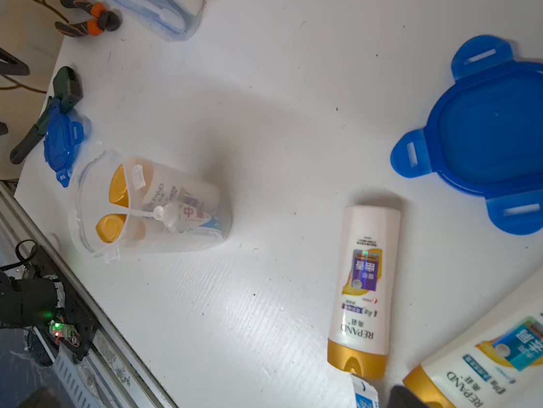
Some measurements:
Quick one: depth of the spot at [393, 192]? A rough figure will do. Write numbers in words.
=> Twenty-eight centimetres
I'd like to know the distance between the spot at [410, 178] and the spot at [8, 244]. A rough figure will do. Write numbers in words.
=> Sixty-three centimetres
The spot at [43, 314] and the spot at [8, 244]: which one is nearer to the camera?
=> The spot at [43, 314]
